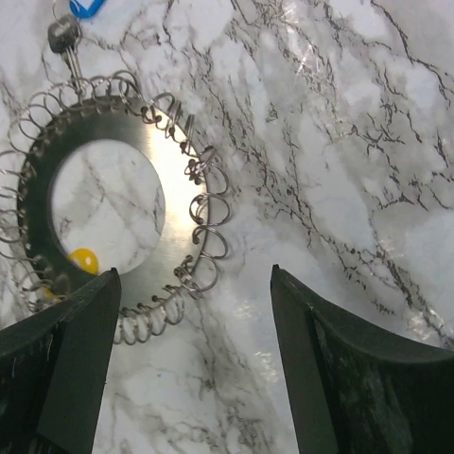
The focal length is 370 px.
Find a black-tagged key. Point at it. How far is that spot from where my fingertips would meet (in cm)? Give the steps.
Where the fingertips would meet: at (194, 278), depth ~ 14.9 cm
Black-tagged key: at (65, 30), depth ~ 23.7 cm
Forward = object depth - fingertip depth = 23.7 - 14.9 = 8.8 cm
Right of the fingertips ~ -8.7 cm
Down from the fingertips ~ -14.8 cm
Straight-line distance = sqrt(forward**2 + right**2 + down**2) = sqrt(8.8**2 + (-8.7)**2 + (-14.8)**2) = 19.3 cm
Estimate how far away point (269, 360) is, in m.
0.208
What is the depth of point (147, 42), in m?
0.220
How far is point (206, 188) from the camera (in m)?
0.213
